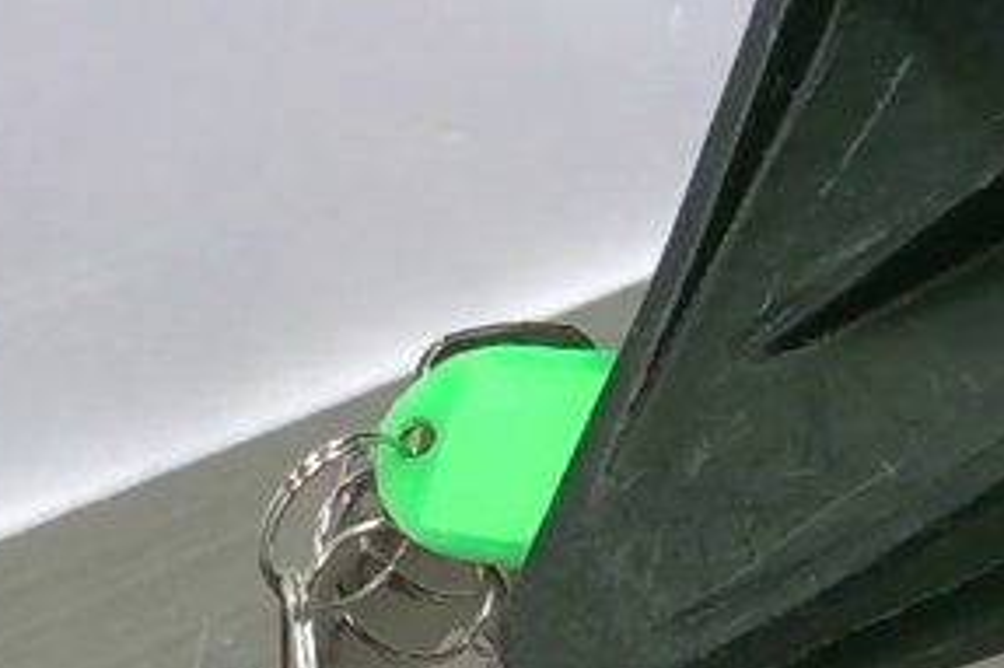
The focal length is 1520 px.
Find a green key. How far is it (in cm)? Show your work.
Position in the image: (491, 414)
Opposite edges: (430, 546), (518, 348)
Size in the image = sqrt((518 - 430)^2 + (546 - 348)^2) = 217 px
Physical size ≈ 2.1 cm
Distance from the camera = focal length * physical size / size in the image = 1520 * 2.1 / 217 = 14.7 cm
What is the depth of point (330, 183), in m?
0.724
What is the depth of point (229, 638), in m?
0.584
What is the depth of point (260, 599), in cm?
60.2
